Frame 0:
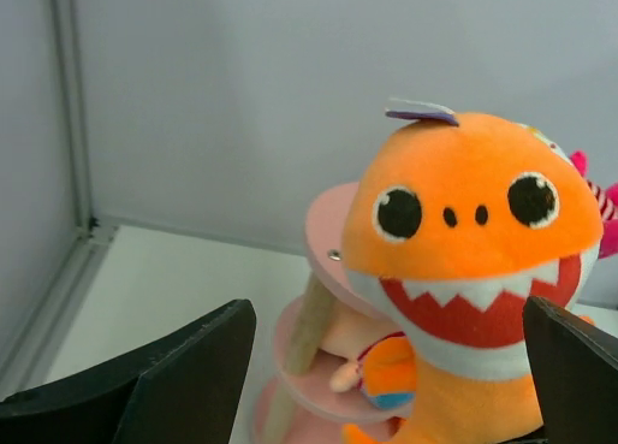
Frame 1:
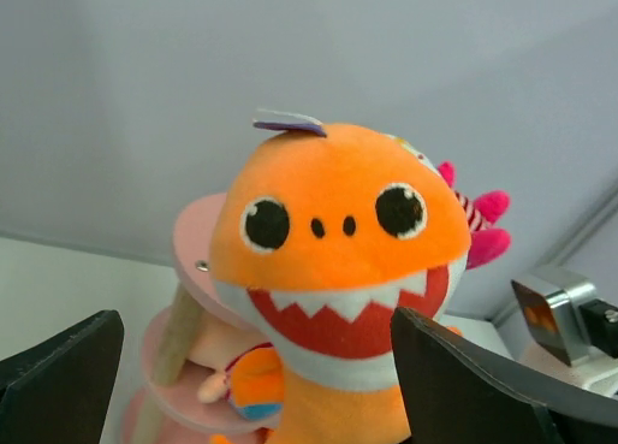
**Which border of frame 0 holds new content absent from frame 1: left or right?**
left

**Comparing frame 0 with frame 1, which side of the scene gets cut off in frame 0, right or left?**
right

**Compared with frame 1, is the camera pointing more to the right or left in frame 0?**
left

